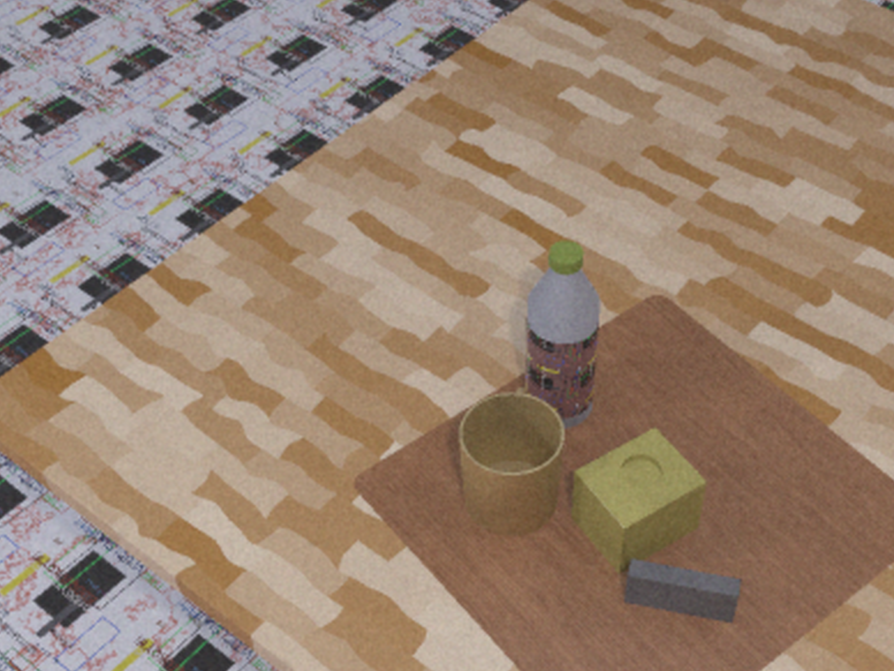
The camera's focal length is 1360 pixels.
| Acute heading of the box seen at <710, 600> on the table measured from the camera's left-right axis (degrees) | 15 |
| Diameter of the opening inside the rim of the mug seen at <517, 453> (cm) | 8.7 |
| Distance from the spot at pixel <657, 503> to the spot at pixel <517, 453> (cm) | 16.3 |
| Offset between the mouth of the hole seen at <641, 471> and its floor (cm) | 0.8 |
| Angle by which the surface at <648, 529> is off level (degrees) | 89 |
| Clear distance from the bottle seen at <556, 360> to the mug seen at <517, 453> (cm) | 1.9 |
